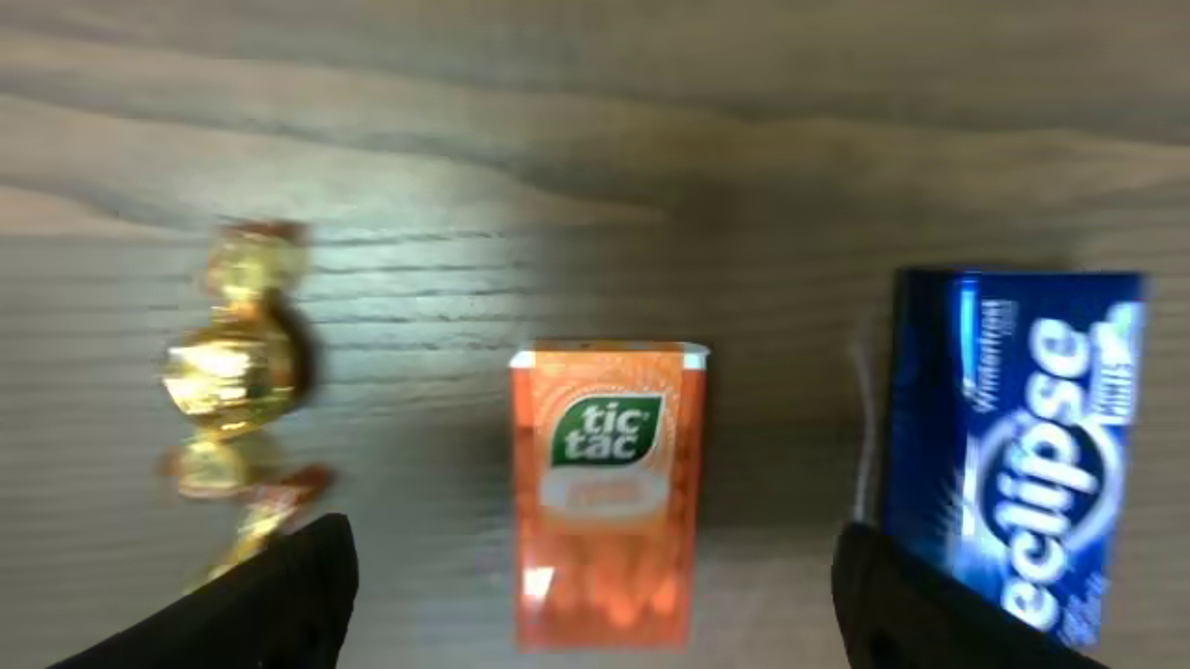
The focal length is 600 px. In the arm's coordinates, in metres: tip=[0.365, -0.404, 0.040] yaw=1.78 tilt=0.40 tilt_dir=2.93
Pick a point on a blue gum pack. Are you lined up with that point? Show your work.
Blue gum pack: pixel (1014, 467)
Going straight down, the gripper lands at: (567, 491)
Error right in the image ~ 0.086 m
Error up in the image ~ 0.008 m
Image right, in the arm's axes = (cos(yaw), sin(yaw)) = (cos(1.78), sin(1.78)) = (-0.208, 0.978)
Image up, in the arm's axes = (-sin(yaw), cos(yaw)) = (-0.978, -0.208)
Move = error right * image right + error up * image up = 0.086 * (-0.208, 0.978) + 0.008 * (-0.978, -0.208) = (-0.026, 0.082) m
Goal = tip + move = (0.365, -0.404) + (-0.026, 0.082) = (0.339, -0.322) m
Length of the move = sqrt((-0.026)**2 + 0.082**2) = 0.086 m
Lined up (within 0.02 m)? 0.086 >= 0.02, so no
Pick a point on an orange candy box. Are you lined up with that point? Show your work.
Orange candy box: pixel (605, 487)
Going straight down, the gripper lands at: (567, 491)
Error right in the image ~ 0.007 m
Error up in the image ~ 0.001 m
Image right, in the arm's axes = (cos(yaw), sin(yaw)) = (cos(1.78), sin(1.78)) = (-0.208, 0.978)
Image up, in the arm's axes = (-sin(yaw), cos(yaw)) = (-0.978, -0.208)
Move = error right * image right + error up * image up = 0.007 * (-0.208, 0.978) + 0.001 * (-0.978, -0.208) = (-0.002, 0.007) m
Goal = tip + move = (0.365, -0.404) + (-0.002, 0.007) = (0.363, -0.397) m
Length of the move = sqrt((-0.002)**2 + 0.007**2) = 0.007 m
Lined up (within 0.02 m)? 0.007 < 0.02, so yes
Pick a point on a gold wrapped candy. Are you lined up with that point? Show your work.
Gold wrapped candy: pixel (233, 380)
Going straight down, the gripper lands at: (567, 491)
Error right in the image ~ -0.069 m
Error up in the image ~ 0.024 m
Image right, in the arm's axes = (cos(yaw), sin(yaw)) = (cos(1.78), sin(1.78)) = (-0.208, 0.978)
Image up, in the arm's axes = (-sin(yaw), cos(yaw)) = (-0.978, -0.208)
Move = error right * image right + error up * image up = -0.069 * (-0.208, 0.978) + 0.024 * (-0.978, -0.208) = (-0.009, -0.072) m
Goal = tip + move = (0.365, -0.404) + (-0.009, -0.072) = (0.356, -0.476) m
Length of the move = sqrt((-0.009)**2 + (-0.072)**2) = 0.073 m
Lined up (within 0.02 m)? 0.073 >= 0.02, so no
